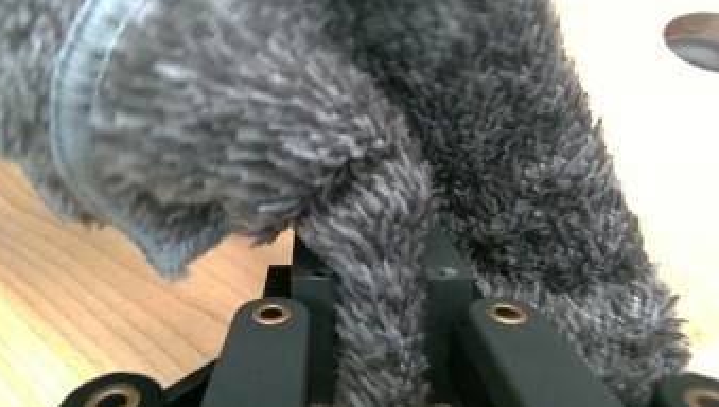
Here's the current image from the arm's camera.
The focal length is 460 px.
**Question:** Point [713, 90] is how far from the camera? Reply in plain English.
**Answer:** Roughly 9.3 inches.

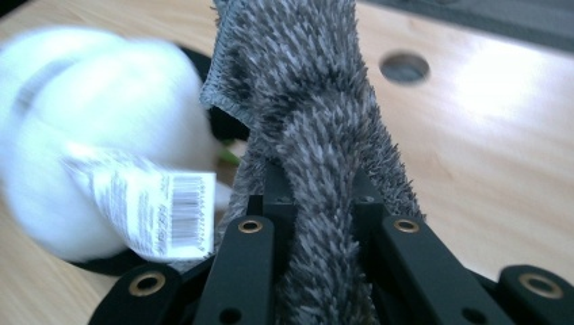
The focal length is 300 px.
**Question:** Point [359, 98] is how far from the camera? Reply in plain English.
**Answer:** Roughly 3.3 inches.

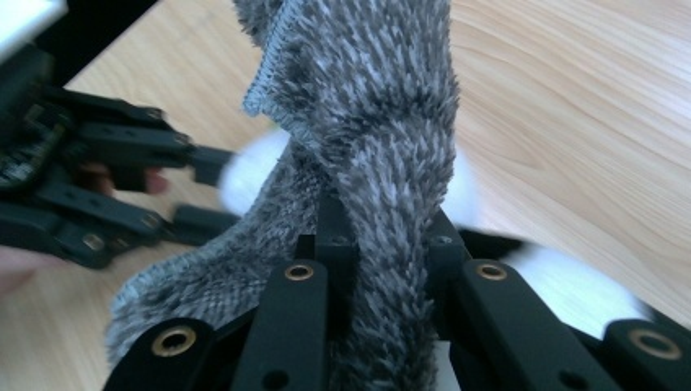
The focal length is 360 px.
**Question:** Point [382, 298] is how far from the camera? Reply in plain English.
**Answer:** Roughly 2.9 inches.

